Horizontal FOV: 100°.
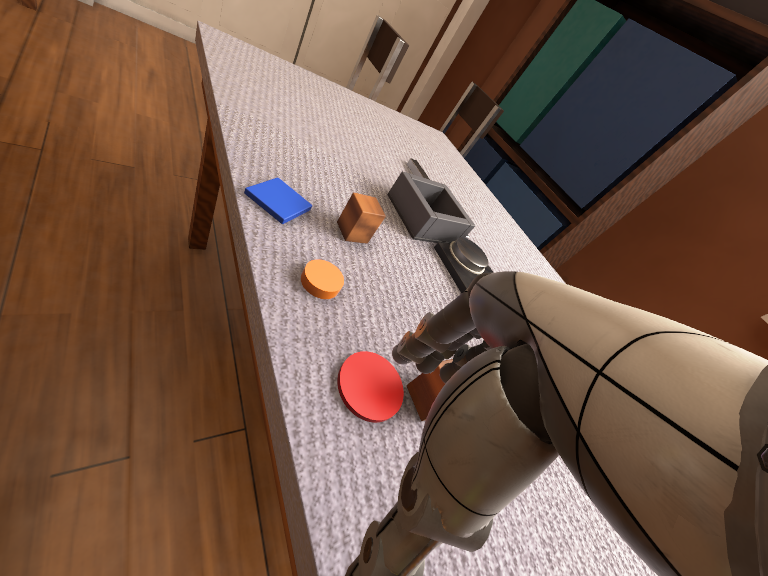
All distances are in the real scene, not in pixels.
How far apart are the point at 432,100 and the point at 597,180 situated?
2.638 metres

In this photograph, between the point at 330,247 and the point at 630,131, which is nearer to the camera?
the point at 330,247

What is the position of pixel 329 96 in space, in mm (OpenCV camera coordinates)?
(-166, -585, 982)

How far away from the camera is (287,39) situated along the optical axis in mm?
2615

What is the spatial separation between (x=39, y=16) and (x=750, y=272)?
14.625ft

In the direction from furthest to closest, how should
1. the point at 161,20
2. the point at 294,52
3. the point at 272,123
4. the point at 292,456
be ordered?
the point at 294,52 > the point at 161,20 > the point at 272,123 > the point at 292,456

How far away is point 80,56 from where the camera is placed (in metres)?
1.669

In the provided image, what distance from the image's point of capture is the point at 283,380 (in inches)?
13.98

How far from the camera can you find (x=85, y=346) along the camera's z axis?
913mm

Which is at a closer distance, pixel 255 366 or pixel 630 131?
pixel 255 366

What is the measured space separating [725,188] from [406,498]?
3236 mm

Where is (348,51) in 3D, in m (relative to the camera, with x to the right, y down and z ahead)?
(-0.314, -2.094, 2.847)

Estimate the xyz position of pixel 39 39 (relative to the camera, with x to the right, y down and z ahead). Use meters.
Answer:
(-1.707, -1.232, 1.593)

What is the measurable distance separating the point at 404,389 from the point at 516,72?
7.558 feet

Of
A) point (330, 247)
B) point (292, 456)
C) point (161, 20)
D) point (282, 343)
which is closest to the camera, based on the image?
point (292, 456)

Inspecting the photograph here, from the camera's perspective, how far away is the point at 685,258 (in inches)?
93.05

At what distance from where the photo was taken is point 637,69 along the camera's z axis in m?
1.529

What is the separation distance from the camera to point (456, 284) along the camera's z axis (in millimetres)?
667

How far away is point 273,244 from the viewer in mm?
476

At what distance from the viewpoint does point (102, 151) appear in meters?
1.364

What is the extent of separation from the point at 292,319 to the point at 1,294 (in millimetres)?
1057

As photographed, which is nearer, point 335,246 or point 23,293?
point 335,246

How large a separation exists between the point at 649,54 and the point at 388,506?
2141 mm
